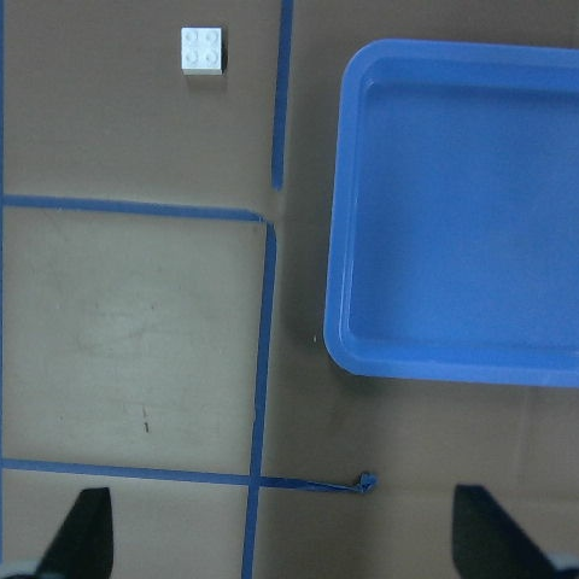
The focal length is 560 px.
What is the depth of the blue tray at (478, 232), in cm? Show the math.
Real size ≈ 26.8 cm
Opposite edges: (473, 380), (492, 46)
Apparent size = √((492 - 473)² + (380 - 46)²) = 335 px
Distance from the camera = focal length × real size / apparent size = 560 × 26.8 / 335 = 44.8 cm
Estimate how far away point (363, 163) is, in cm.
47.8
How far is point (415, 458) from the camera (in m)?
0.519
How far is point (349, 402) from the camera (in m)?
0.513
